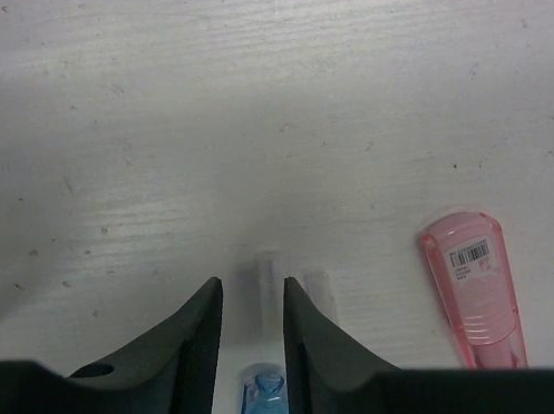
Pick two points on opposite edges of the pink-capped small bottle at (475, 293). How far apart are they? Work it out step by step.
True size ~ 2.5 cm
Endpoints: (442, 301), (511, 285)
Apparent size = sqrt((511 - 442)**2 + (301 - 285)**2) = 71 px
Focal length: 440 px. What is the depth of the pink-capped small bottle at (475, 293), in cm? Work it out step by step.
Depth = focal length * true size / apparent size = 440 * 2.5 / 71 = 15.5 cm
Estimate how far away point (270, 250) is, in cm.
16.1
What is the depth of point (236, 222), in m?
0.157
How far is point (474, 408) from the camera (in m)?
0.032
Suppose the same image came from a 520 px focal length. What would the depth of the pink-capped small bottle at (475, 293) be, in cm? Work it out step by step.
Depth = focal length * true size / apparent size = 520 * 2.5 / 71 = 18.3 cm
